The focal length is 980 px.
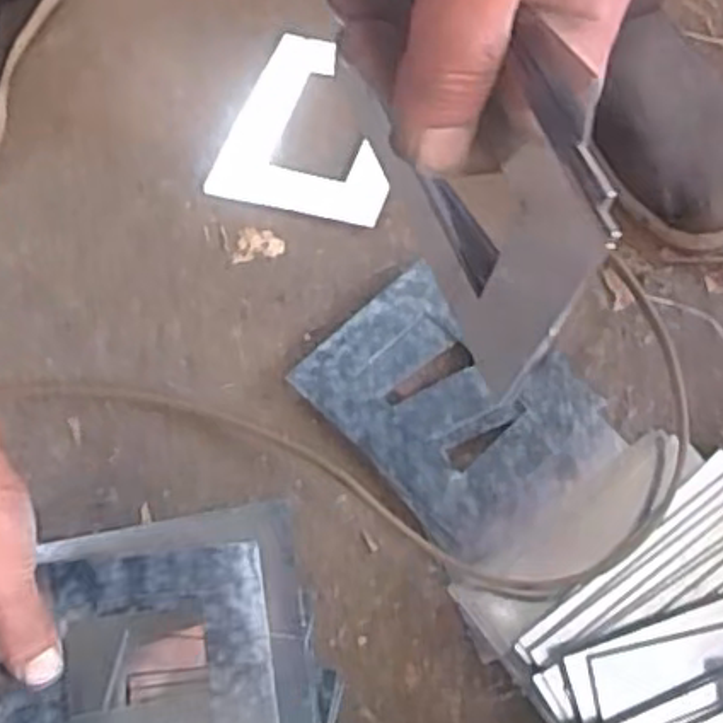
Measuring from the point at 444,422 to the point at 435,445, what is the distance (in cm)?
1.6

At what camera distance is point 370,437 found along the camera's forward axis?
1.885 ft

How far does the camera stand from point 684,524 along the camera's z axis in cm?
48.7

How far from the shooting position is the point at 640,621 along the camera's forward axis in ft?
1.549

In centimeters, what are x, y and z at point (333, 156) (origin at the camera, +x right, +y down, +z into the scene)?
(-1.9, -14.1, 68.0)

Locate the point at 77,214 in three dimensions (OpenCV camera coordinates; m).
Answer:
(-0.193, -0.101, 0.695)

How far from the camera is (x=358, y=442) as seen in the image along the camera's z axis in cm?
57.5

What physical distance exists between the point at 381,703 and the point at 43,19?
0.571 meters

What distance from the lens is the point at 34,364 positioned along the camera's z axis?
0.646 m

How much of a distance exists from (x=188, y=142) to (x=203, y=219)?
6.8cm

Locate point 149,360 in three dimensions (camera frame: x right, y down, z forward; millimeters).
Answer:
(-132, 0, 633)

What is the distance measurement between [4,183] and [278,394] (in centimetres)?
27.1

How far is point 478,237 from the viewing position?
1.031 ft

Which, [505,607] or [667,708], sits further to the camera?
[505,607]

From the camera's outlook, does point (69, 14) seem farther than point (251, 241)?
Yes

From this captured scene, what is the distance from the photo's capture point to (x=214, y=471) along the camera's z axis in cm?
58.5

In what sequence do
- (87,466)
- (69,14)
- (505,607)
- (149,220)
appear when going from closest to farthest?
(505,607) < (87,466) < (149,220) < (69,14)

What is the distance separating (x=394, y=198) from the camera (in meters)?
0.657

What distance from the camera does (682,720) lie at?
0.450 meters

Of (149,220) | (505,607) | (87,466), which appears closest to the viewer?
(505,607)

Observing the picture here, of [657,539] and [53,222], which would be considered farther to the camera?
[53,222]

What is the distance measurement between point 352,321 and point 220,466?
118 millimetres

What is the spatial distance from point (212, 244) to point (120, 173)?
9.2cm
